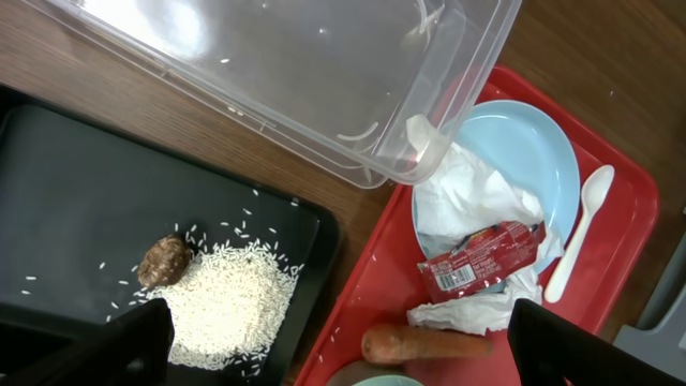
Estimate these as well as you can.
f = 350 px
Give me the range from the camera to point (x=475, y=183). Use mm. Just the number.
314

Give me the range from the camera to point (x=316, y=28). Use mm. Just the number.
292

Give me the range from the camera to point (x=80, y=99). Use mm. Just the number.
262

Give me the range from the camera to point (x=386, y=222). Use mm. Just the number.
322

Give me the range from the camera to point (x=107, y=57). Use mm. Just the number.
263

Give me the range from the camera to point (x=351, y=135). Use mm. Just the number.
308

